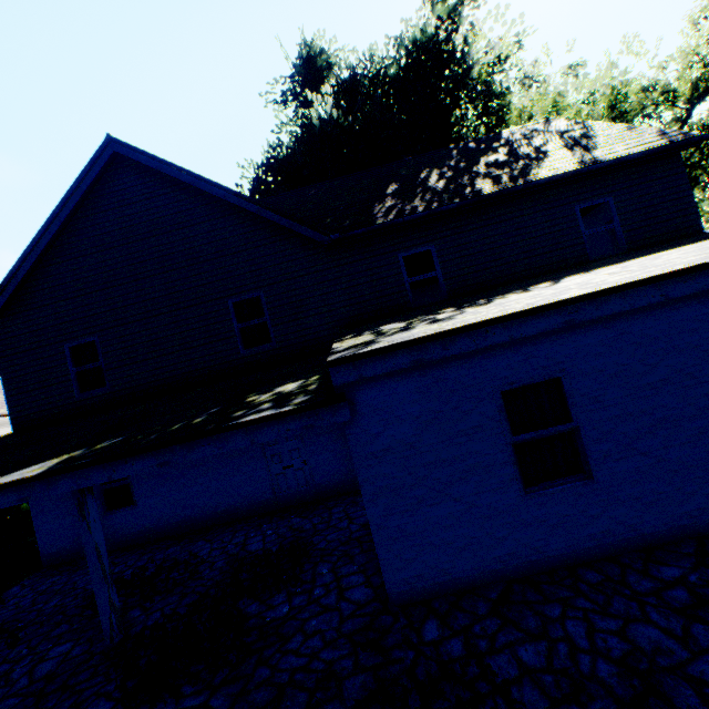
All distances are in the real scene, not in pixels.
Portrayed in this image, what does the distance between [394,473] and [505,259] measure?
748 cm

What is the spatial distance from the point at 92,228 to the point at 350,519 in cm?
1088

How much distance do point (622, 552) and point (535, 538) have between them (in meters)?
1.13

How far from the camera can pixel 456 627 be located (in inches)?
165

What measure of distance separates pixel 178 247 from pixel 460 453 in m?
9.58

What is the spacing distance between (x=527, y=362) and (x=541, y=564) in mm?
2702

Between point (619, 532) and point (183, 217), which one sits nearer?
point (619, 532)

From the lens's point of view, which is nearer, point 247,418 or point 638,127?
point 247,418

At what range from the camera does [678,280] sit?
4.71 meters

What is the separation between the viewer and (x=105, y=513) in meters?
10.2

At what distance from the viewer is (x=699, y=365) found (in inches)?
186

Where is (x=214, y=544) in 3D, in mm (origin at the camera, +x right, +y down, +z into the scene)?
(-3403, 4614, 8609)

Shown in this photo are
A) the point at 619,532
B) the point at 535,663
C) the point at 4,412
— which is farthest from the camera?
the point at 4,412

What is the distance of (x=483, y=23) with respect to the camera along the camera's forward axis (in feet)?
62.3

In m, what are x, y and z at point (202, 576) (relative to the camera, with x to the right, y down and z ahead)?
(-3.06, 4.47, 7.13)

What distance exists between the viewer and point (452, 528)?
481 centimetres

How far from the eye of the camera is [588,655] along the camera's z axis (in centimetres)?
345

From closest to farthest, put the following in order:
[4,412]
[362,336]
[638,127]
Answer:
[362,336], [638,127], [4,412]

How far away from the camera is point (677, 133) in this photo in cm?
989

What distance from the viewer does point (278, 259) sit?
398 inches

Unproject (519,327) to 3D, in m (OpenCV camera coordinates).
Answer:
(2.22, -0.37, 4.79)

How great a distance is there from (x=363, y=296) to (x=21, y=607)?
10.8 metres
